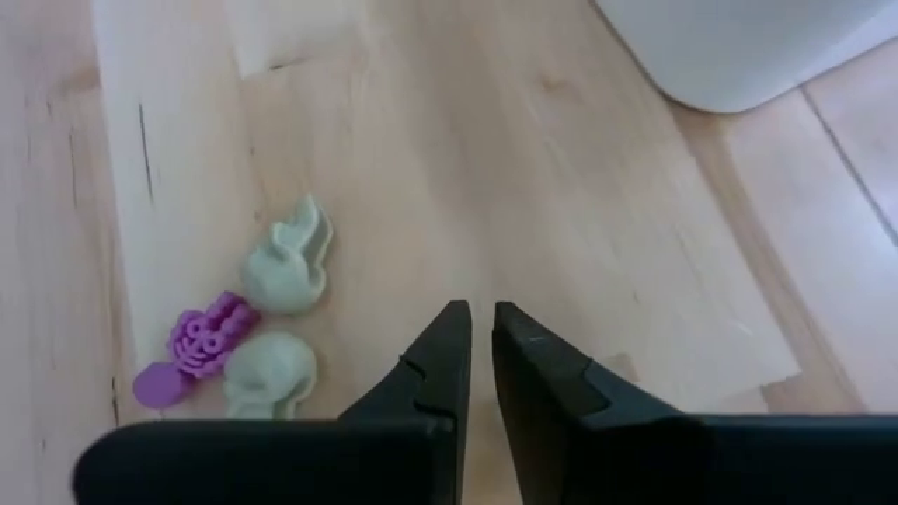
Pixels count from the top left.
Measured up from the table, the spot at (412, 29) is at 0 millimetres.
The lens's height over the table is 131 millimetres.
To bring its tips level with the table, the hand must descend 20 millimetres.
